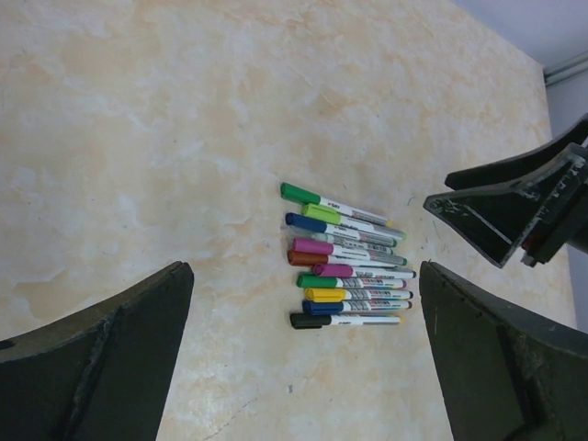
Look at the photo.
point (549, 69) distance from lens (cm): 78.9
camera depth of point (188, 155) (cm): 32.9
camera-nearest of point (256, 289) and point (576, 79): point (256, 289)
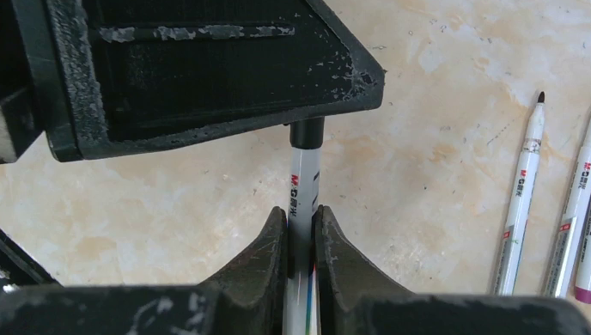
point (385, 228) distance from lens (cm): 21.3
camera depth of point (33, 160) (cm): 22.8
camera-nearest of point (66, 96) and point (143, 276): point (66, 96)
